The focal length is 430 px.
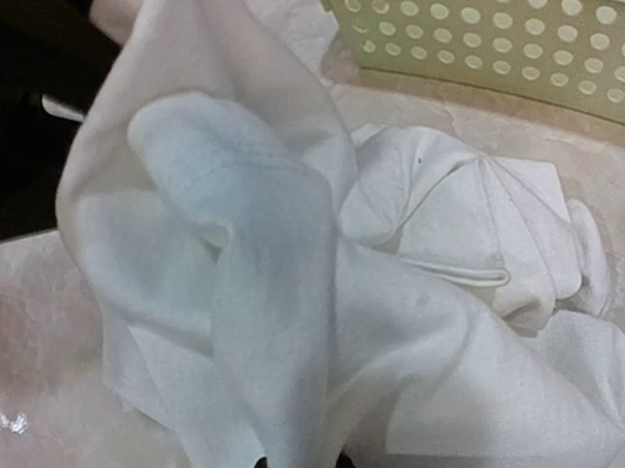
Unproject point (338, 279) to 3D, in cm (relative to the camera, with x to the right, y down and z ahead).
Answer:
(0.5, 0.8, 7.7)

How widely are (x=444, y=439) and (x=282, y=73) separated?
0.09 m

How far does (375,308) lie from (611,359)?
0.329ft

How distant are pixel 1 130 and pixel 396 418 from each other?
0.10m

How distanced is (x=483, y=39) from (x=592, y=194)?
0.09 metres

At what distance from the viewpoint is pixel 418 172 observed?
12.4 centimetres

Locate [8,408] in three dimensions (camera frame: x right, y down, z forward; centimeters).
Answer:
(-20.9, 11.8, 22.5)

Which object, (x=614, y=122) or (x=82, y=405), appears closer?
(x=614, y=122)

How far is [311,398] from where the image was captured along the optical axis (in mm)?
67

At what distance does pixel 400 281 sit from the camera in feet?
0.27

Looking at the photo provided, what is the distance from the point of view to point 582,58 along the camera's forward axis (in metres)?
0.16

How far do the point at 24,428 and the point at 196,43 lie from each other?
0.27 m

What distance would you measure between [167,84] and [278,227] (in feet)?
0.10

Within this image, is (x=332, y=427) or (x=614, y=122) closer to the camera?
(x=332, y=427)

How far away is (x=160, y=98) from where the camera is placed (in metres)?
0.07

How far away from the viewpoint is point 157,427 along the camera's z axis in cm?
19.0

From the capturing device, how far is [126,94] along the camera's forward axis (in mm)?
64

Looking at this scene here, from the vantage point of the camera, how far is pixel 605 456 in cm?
8.4

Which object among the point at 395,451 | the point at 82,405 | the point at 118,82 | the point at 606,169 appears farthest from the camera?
the point at 82,405

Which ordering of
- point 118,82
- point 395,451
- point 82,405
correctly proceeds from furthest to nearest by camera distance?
point 82,405
point 395,451
point 118,82

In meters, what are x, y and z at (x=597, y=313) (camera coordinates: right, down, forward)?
(0.106, 0.028, 0.132)

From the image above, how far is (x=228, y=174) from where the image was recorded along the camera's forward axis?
0.226 ft

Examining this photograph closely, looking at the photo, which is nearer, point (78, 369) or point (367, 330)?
point (367, 330)
